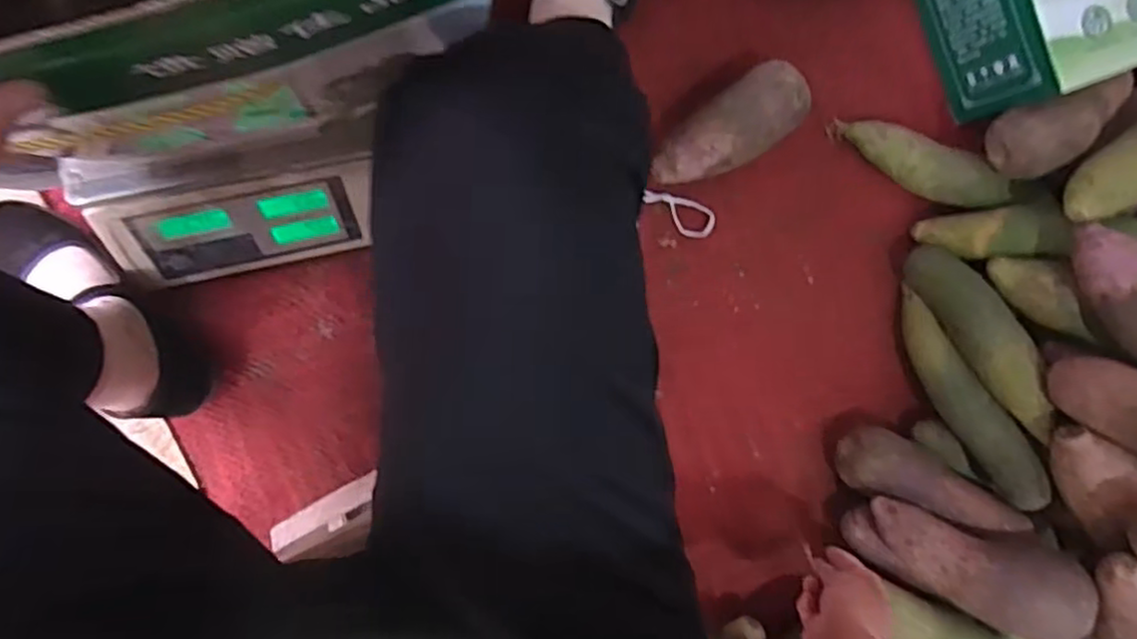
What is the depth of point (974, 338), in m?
0.632
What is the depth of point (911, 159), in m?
0.655
